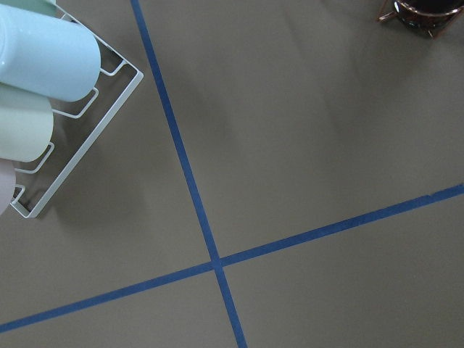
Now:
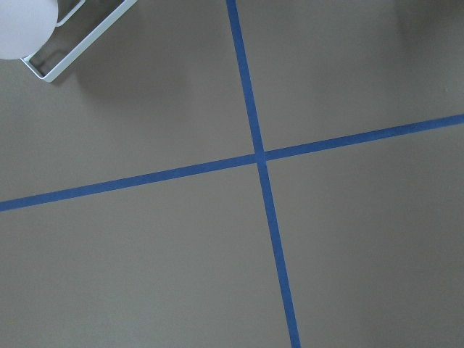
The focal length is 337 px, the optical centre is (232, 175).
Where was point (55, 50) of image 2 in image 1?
[37, 188]
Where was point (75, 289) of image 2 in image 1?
out of view
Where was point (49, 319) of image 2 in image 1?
out of view
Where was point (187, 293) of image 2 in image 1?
out of view
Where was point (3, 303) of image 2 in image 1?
out of view
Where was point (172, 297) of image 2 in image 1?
out of view
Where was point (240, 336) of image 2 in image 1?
out of view
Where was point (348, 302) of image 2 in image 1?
out of view
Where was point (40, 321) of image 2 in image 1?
out of view
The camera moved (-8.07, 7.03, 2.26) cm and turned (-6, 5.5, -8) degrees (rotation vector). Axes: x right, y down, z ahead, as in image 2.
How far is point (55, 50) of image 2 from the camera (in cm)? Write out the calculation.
In image 1: (37, 188)
Lens distortion: small
Corrected for the turn = (37, 188) rotated by (6, -5.5, 8) degrees = (-7, 121)
Disparity in y = 121 - 50 = 71 px
Pixels from centre = 121 - 175 = -54 px
Depth = (focal length * move down - pixels from centre * move ahead) / disparity = (337 * 7.03 - (-54) * 2.26) / 71 = (2369.11 - (-122.04)) / 71 = 2491.15 / 71 = 35.1 cm
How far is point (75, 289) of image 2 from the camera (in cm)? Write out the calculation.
In image 1: out of view, so can't triangulate
Depth ~ 35.9 cm
